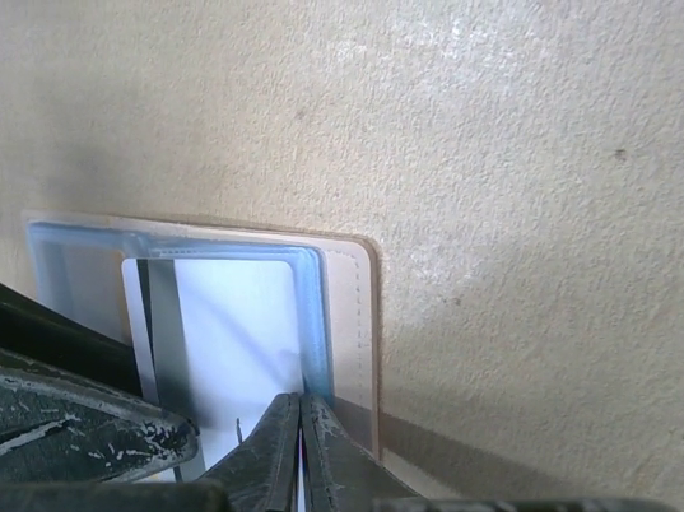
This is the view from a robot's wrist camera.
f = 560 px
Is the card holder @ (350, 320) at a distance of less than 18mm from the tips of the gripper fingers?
no
